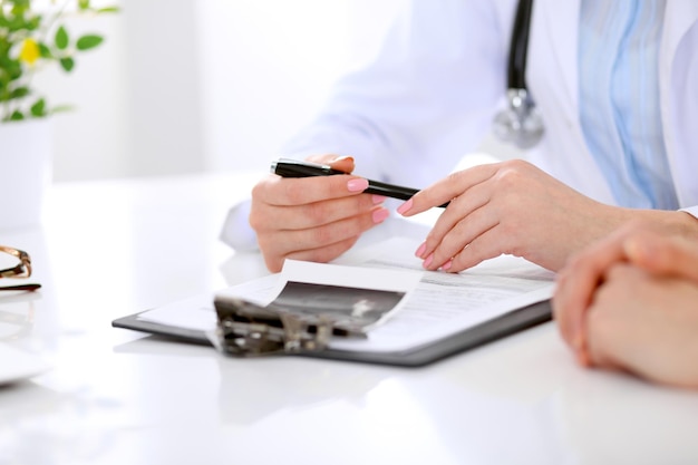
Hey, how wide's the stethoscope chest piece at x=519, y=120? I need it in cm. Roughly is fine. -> 5 cm.
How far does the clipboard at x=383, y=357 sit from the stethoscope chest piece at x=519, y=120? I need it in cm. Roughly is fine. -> 62 cm.
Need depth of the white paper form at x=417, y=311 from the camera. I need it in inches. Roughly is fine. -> 41 in.
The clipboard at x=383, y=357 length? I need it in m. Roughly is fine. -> 0.27 m.
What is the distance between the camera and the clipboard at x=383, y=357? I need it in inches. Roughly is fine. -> 38 in.
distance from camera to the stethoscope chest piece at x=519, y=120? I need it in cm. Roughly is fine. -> 154 cm.
